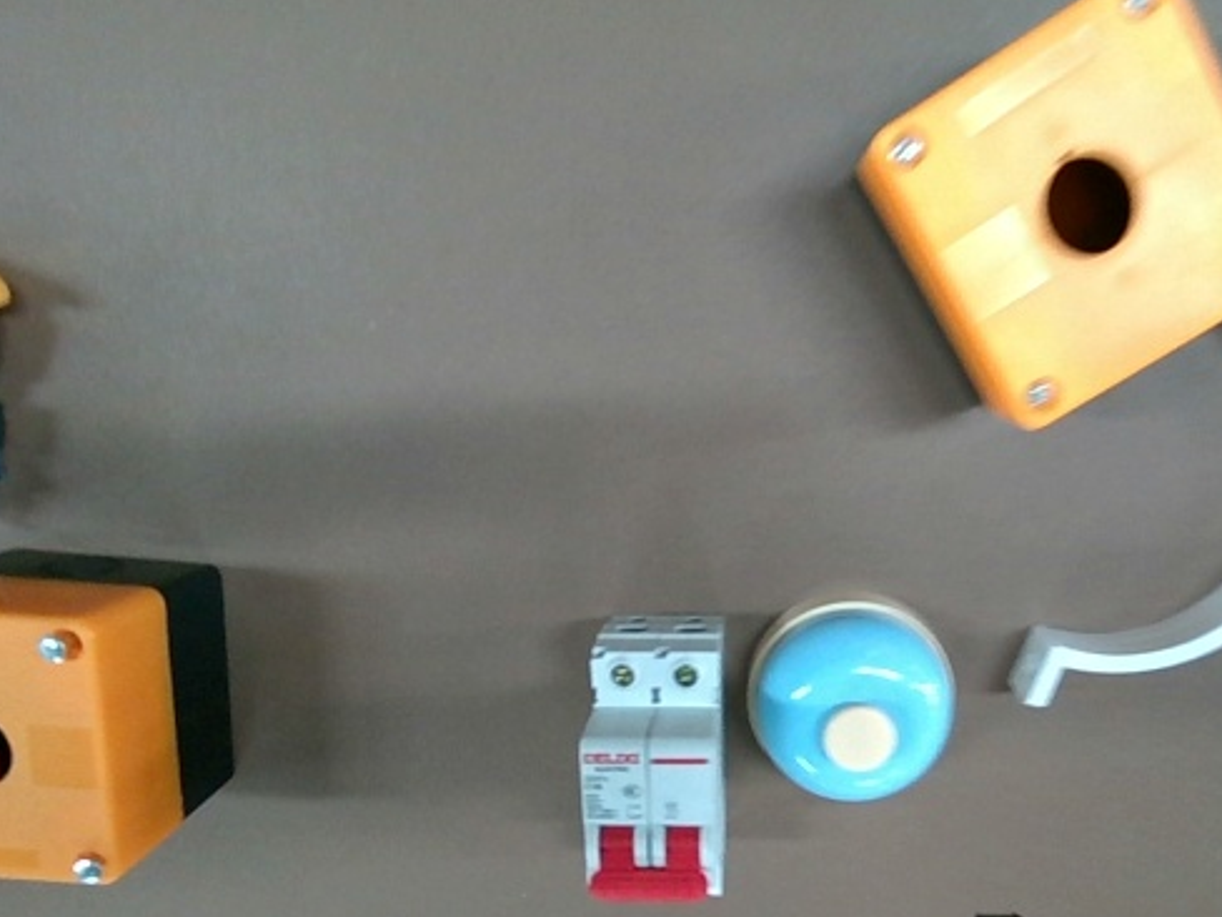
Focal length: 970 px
- Is the circuit breaker less wide than 2 cm?
- No
- In relation to the circuit breaker, is the blue dome right or left in the image?
- Right
- To reach the orange box seen at <1083, 191>, does the blue dome need to go left or right, judging by the image?
- Right
- Is the blue dome more than 3 cm wide?
- Yes
- To bring the circuit breaker over to the orange box seen at <1083, 191>, does the robot need to move it down or up in the image?
- Up
